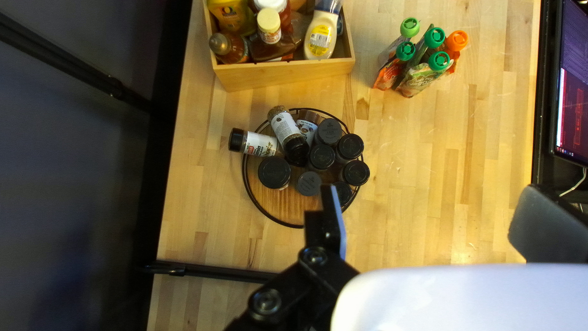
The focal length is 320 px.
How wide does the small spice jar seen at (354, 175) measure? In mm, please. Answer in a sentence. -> From the image, the width of the small spice jar seen at (354, 175) is estimated at 46 mm.
